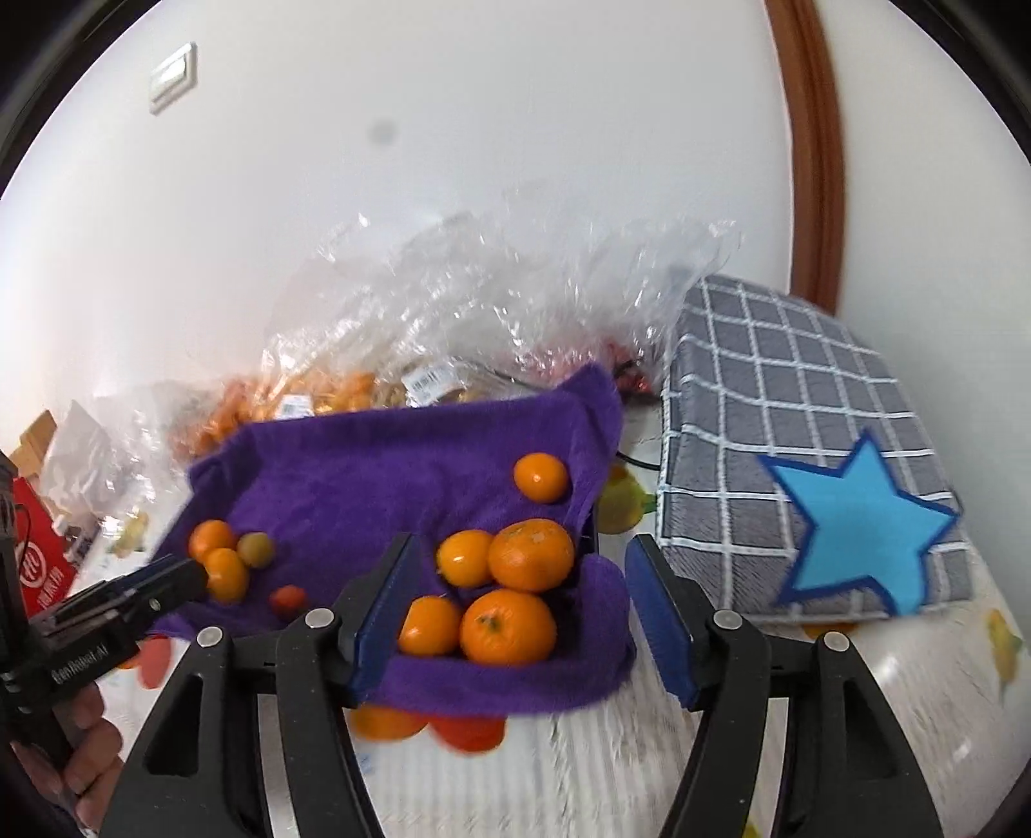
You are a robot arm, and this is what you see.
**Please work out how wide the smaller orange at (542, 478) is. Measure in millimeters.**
I'd estimate 32 millimeters.

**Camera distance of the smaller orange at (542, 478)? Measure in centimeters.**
Close to 25 centimeters.

